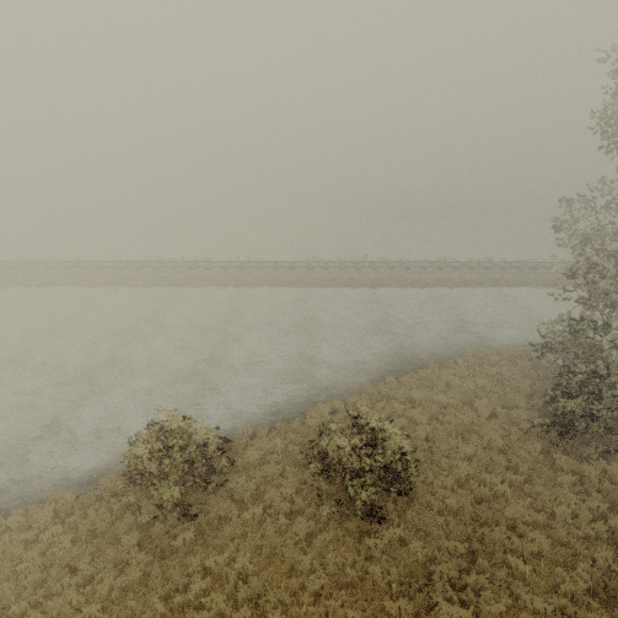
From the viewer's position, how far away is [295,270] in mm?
33002

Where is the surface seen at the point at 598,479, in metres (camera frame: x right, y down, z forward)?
(9.69, 5.65, 13.07)

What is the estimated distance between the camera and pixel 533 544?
1090 cm

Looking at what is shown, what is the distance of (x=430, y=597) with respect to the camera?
9486 millimetres

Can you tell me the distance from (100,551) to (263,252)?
33455mm

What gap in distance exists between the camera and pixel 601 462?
13172 millimetres

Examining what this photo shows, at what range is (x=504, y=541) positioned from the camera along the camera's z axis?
35.9 feet

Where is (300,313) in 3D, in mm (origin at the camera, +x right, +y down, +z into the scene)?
(-525, 241, 26851)

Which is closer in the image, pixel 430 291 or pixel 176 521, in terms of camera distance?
pixel 176 521

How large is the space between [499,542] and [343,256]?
1267 inches

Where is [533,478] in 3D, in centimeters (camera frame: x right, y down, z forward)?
(754, 562, 1320)

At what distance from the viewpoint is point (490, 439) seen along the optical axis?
49.6 feet

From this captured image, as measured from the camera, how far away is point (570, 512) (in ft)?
38.1

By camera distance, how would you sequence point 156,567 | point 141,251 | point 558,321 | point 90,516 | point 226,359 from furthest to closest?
1. point 141,251
2. point 226,359
3. point 558,321
4. point 90,516
5. point 156,567

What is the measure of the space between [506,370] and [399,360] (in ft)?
16.9

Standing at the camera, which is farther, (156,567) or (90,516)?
(90,516)

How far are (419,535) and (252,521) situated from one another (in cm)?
477

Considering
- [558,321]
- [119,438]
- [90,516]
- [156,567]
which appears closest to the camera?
[156,567]

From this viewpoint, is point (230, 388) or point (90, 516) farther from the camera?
point (230, 388)

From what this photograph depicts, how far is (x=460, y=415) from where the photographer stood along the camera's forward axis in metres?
15.6

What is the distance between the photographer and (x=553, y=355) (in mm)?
16181
